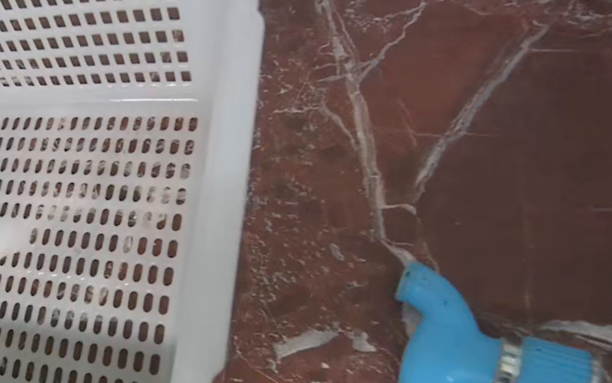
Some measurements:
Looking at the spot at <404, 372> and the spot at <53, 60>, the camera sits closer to the spot at <404, 372>.
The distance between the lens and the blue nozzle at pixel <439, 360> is 0.251 m.
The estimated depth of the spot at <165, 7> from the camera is 0.284 m.
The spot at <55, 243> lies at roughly 0.293 m from the camera.
